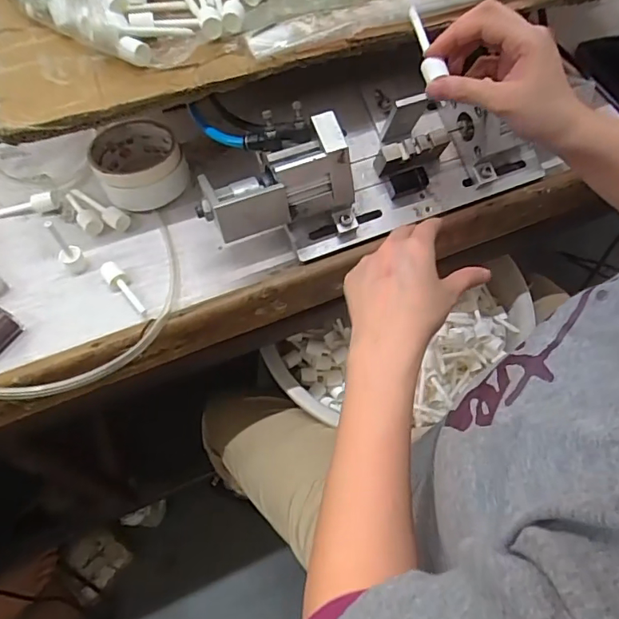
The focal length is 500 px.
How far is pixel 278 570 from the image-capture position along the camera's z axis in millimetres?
1039

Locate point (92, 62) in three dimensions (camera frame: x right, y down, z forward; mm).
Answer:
(-187, -213, 437)

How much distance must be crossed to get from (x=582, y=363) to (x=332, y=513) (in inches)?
6.33

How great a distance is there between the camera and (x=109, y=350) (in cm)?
44.4

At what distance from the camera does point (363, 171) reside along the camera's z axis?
49.5cm

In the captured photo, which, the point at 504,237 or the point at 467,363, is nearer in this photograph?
the point at 504,237

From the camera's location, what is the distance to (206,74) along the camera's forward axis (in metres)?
0.427

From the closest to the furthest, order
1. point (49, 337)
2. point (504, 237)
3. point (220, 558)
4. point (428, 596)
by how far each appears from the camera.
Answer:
point (428, 596)
point (49, 337)
point (504, 237)
point (220, 558)

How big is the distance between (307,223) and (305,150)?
7.3 centimetres

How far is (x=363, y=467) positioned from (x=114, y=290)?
29.5cm

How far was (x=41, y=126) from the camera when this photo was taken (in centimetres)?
40.1

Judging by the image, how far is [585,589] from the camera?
0.418 feet

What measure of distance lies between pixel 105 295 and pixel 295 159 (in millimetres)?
216

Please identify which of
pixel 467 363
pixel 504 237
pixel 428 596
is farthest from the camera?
pixel 467 363

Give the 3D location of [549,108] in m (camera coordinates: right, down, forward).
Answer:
(0.178, -0.149, 0.367)

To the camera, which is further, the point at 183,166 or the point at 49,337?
the point at 183,166

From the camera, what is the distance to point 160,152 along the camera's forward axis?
0.562 m

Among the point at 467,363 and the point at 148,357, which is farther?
the point at 467,363

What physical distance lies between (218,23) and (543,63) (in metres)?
0.270

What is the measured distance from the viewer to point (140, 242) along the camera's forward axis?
1.677 ft

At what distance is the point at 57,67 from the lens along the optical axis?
432mm

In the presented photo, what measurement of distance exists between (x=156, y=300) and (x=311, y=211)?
0.539 ft

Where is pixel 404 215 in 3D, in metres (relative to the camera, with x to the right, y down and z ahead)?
(0.094, -0.094, 0.496)
